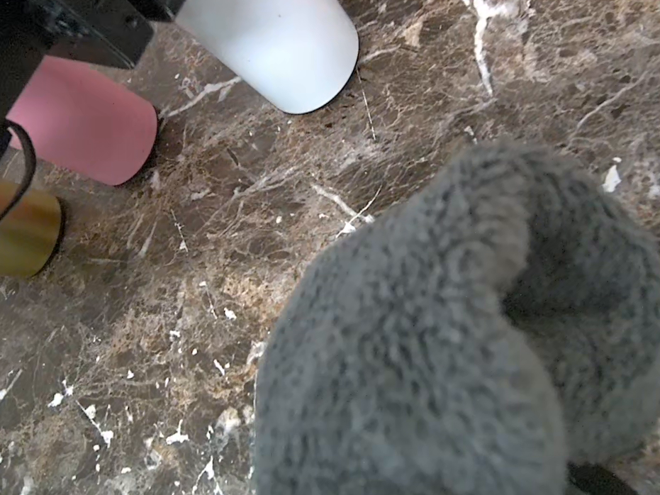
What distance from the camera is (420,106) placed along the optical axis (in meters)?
0.244

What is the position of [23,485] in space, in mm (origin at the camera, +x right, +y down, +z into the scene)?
(-195, 139, 333)

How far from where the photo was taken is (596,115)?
199 millimetres

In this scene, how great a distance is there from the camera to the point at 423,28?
25.3 cm

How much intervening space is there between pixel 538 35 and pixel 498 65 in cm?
2.2

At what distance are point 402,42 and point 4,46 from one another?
0.193 metres

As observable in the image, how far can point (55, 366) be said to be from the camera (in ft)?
1.126

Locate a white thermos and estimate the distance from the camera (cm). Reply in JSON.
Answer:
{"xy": [277, 18], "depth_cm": 21.1}

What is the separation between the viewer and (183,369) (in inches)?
11.26

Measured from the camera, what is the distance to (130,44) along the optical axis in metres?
0.130

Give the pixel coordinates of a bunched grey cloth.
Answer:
[454,365]

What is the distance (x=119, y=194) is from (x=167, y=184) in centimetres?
4.8

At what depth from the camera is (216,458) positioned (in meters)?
0.262

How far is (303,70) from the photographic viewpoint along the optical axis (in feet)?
0.788

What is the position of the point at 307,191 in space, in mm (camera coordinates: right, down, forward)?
(-12, -31, 269)

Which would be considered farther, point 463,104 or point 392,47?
point 392,47

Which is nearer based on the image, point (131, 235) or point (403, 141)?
point (403, 141)

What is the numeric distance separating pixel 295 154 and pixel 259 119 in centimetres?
4.2
